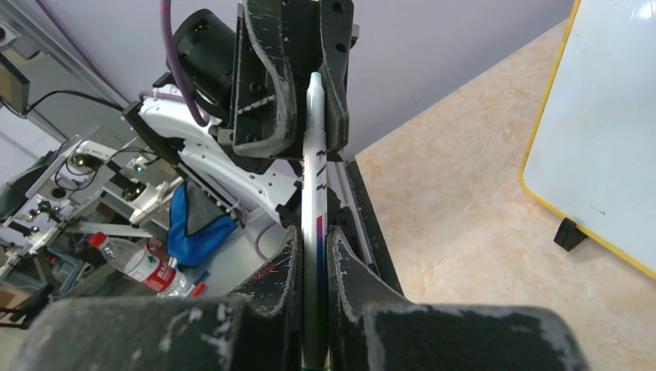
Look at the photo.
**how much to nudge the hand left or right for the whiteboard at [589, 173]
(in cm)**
Right by 27.0 cm.

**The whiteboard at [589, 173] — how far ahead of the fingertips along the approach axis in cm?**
14.7 cm.

